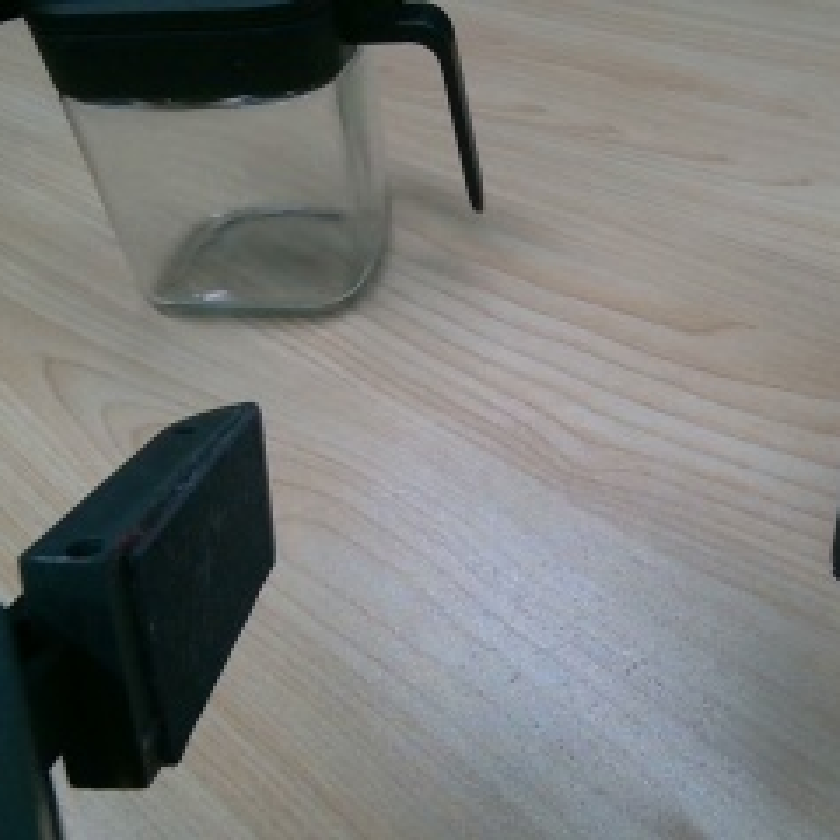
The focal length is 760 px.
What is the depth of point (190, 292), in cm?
21.9
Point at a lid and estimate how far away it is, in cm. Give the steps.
Pixel: (187, 50)
Edges: (40, 50), (351, 50)
Apparent size = 351 - 40 = 311 px
Real size ≈ 7.0 cm
Depth = focal length × real size / apparent size = 760 × 7.0 / 311 = 17.1 cm
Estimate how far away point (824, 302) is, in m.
0.223
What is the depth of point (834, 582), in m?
0.155
